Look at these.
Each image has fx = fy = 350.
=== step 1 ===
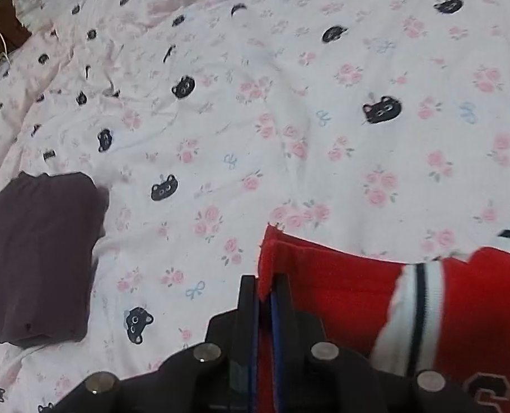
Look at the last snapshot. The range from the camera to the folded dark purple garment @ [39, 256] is 30 cm.
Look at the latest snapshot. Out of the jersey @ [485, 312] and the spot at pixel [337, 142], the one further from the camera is the spot at pixel [337, 142].
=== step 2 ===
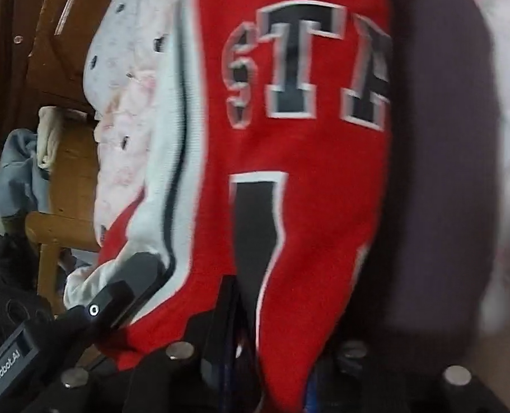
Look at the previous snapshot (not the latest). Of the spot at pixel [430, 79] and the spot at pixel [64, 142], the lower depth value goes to the spot at pixel [430, 79].
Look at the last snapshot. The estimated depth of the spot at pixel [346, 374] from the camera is 8 cm.
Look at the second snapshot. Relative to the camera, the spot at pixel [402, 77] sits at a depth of 12 cm.
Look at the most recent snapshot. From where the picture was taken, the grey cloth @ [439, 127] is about 11 cm away.
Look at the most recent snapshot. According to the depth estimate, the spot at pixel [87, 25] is 81 cm from the camera.
